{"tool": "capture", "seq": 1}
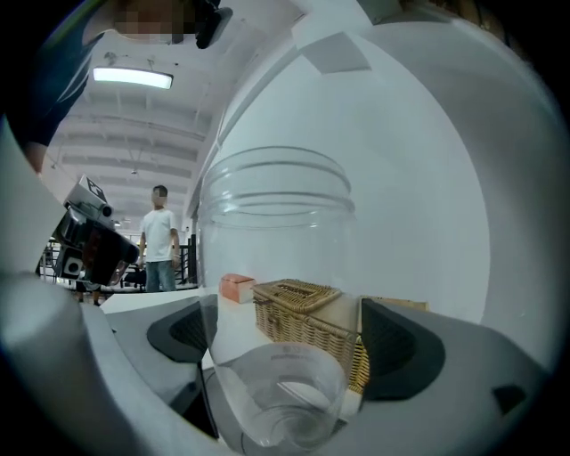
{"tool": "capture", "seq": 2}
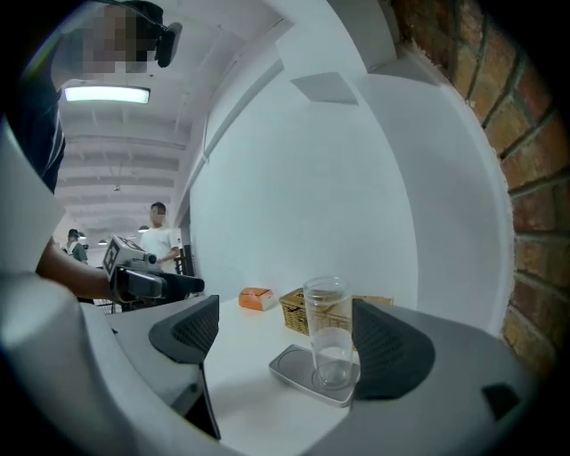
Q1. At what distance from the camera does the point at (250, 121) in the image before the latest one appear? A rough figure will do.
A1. 31 inches

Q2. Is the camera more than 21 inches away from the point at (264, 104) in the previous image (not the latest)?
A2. yes

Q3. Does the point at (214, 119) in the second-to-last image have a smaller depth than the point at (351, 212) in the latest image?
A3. no

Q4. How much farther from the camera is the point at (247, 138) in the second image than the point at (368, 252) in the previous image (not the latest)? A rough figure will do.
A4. 21 inches

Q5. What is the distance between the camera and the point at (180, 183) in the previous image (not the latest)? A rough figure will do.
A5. 155 inches

